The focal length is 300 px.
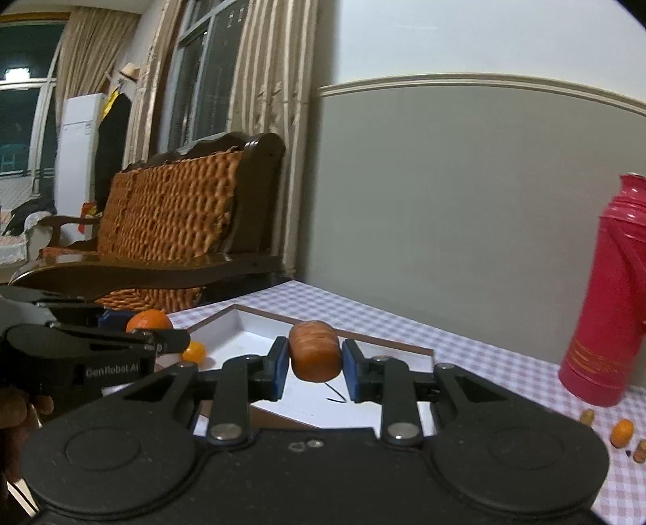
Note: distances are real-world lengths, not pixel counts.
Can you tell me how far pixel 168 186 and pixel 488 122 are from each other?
1049 millimetres

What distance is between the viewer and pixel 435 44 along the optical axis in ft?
1.751

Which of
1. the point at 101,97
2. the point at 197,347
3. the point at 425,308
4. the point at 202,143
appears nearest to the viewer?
the point at 197,347

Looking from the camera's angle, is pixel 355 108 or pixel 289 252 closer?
pixel 355 108

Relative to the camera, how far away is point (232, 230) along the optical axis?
2.434ft

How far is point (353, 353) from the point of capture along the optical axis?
0.120 meters

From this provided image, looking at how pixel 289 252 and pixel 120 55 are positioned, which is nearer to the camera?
pixel 289 252

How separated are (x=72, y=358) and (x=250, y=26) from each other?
1.111 meters

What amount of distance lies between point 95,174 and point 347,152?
6.618 ft

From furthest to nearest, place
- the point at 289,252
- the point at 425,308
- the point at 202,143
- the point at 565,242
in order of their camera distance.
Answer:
the point at 202,143 > the point at 289,252 > the point at 425,308 > the point at 565,242

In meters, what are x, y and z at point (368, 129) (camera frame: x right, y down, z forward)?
(0.124, -0.356, 0.676)

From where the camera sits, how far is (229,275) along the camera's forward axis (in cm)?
68.2

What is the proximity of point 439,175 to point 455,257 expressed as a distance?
0.585 ft

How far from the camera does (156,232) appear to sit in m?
0.973

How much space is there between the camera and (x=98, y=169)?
1.673 meters

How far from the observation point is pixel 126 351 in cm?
13.1

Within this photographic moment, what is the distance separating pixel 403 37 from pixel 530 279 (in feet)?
2.176

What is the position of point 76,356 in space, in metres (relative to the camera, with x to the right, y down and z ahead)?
(-0.111, 0.038, 0.101)

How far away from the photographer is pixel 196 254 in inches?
30.20

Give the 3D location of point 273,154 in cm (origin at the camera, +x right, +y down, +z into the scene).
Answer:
(-12.1, -32.1, 75.5)

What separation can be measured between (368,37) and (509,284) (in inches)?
28.99

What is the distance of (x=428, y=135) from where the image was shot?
1.916ft
